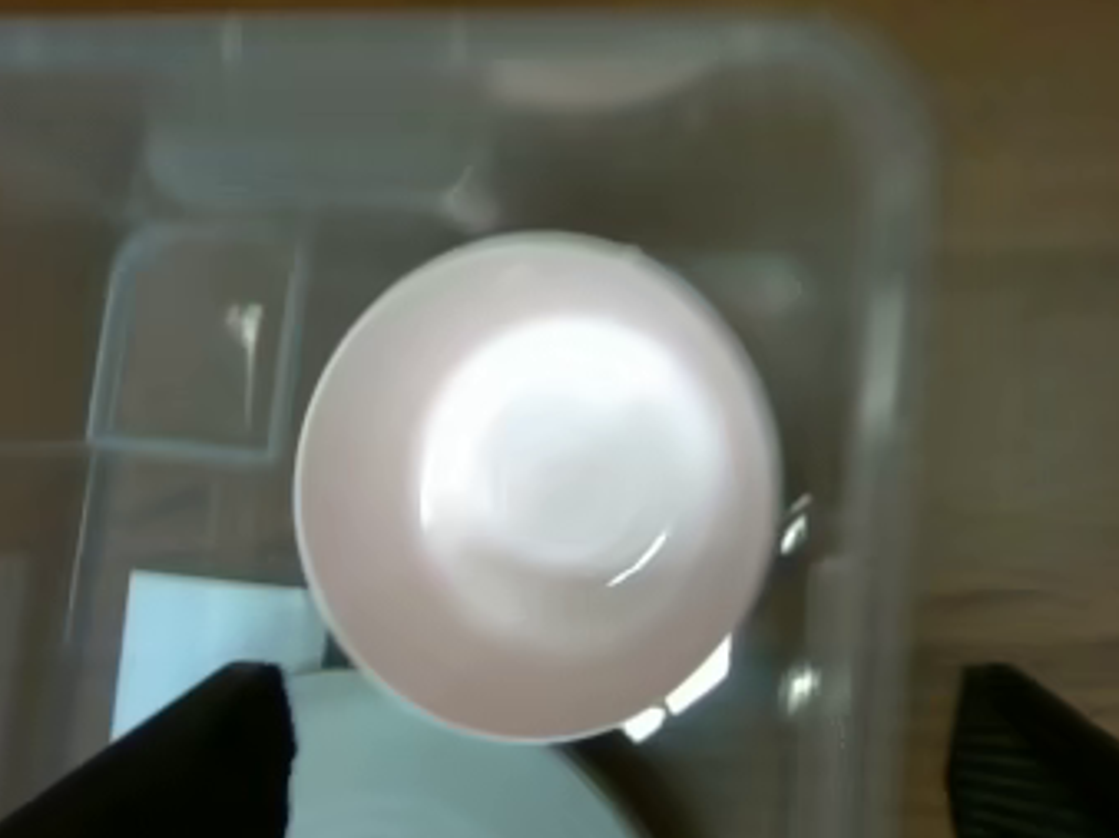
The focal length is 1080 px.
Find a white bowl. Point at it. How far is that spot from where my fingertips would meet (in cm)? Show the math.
Where the fingertips would meet: pixel (600, 728), depth ≈ 9.5 cm
White bowl: pixel (534, 455), depth ≈ 27.7 cm
Forward = object depth - fingertip depth = 27.7 - 9.5 = 18.2 cm
Right of the fingertips ≈ -1.7 cm
Down from the fingertips ≈ -0.4 cm
Distance = √(forward² + right² + down²) = √(18.2² + (-1.7)² + (-0.4)²) = 18.3 cm
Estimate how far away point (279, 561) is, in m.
0.346
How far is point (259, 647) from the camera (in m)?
0.341
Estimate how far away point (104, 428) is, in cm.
36.3
